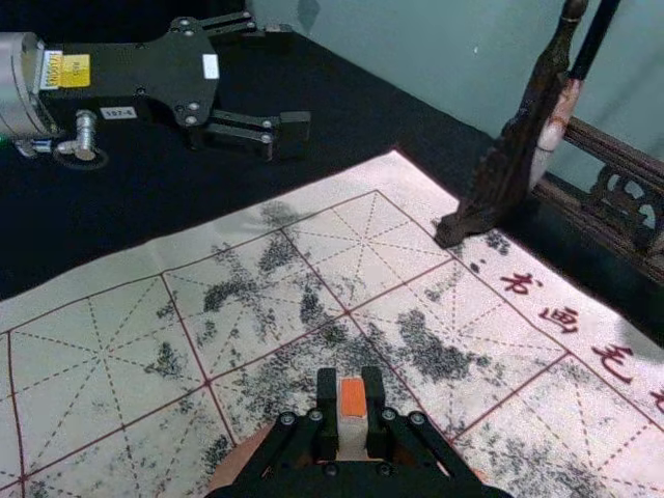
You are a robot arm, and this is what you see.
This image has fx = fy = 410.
How far back from the lens is the surface at (131,285)?
Answer:
29.1 cm, roughly.
Tell me by how much the surface at (500,141) is farther from the camera than the block seen at (353,402).
Answer:
Estimated 12.1 cm.
Is the surface at (269,66) less than 40 cm away from where the picture was taken?
Answer:
No
Find the depth of the surface at (579,374).
Answer:
I'd say 24.0 cm.
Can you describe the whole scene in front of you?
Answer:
A sheet of calligraphy practice paper with a red grid and dark smudges lies on a black surface, with a dark carved wooden stand on the right. Another robot gripper reaches in from the upper left. At the bottom, black gripper jaws are around a small piece with an orange top and a whitish lower part.
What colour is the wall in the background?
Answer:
The wall is a pale blue-green.
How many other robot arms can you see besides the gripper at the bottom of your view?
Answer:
One other arm.
